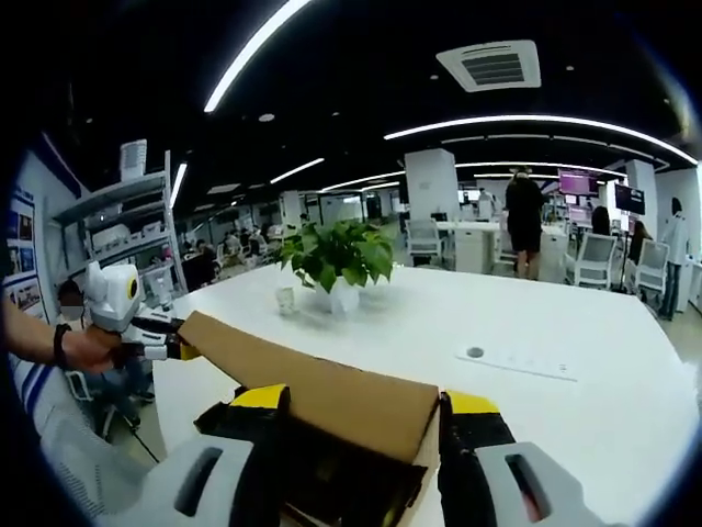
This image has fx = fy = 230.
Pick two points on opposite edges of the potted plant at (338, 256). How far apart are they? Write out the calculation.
True span ≈ 27.3 cm
Opposite edges: (311, 288), (367, 225)
Span in the image = √((367 − 311)² + (288 − 225)²) = 84 px
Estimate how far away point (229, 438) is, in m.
0.057
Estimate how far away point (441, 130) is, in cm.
393.5
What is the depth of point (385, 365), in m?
0.470
